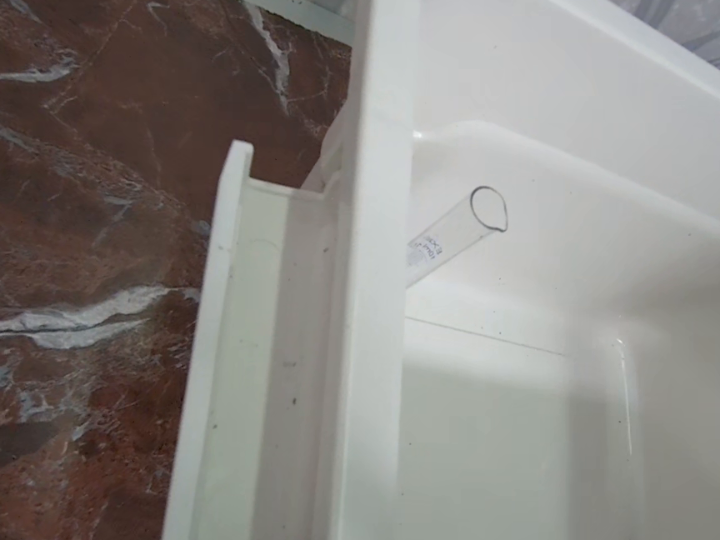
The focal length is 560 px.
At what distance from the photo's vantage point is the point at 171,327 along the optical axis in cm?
25.8

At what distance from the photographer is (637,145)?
227mm

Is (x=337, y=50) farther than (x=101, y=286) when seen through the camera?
Yes

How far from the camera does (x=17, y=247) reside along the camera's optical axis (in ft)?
0.777

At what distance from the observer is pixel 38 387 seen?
0.226 metres

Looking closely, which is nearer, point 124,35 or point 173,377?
point 173,377

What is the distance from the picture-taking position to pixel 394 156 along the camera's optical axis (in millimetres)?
125

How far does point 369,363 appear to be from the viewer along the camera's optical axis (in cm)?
10.9

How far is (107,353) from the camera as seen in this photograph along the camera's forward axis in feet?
0.795

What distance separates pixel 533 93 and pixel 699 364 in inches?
9.59

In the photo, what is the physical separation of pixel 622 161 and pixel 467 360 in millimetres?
138

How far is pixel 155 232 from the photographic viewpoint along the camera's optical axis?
0.267 metres

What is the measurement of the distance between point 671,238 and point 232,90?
9.41 inches

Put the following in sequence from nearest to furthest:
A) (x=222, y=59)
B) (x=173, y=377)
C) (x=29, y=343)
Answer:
1. (x=29, y=343)
2. (x=173, y=377)
3. (x=222, y=59)

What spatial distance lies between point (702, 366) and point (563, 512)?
124 millimetres

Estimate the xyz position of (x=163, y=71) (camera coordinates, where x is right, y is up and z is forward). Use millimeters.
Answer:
(-101, 95, 292)

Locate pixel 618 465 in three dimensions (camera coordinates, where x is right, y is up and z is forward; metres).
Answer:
(0.168, -0.120, 0.363)

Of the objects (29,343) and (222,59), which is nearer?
(29,343)

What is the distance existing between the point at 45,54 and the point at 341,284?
230 mm

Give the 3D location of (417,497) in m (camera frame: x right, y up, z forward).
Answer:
(0.030, -0.112, 0.290)

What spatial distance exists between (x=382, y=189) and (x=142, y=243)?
17.8cm

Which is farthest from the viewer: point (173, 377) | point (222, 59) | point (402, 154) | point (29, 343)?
point (222, 59)

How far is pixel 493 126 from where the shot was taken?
218 millimetres
